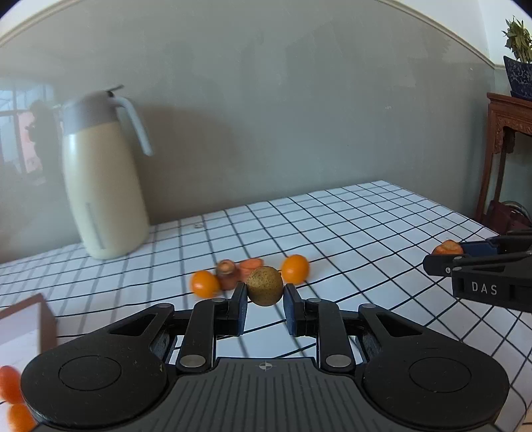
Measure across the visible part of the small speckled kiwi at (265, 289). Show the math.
Real size ≈ 2.5 cm
Edges: (260, 266), (269, 306)
Size in pixels = √((269 - 260)² + (306 - 266)²) = 41 px
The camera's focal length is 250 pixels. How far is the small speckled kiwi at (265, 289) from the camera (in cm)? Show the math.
Depth = focal length · real size / size in pixels = 250 · 2.5 / 41 = 15.2 cm
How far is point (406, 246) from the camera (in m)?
0.334
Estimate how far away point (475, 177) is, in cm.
83.3
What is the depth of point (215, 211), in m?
0.530
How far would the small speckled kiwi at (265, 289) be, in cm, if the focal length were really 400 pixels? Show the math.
Depth = focal length · real size / size in pixels = 400 · 2.5 / 41 = 24.4 cm
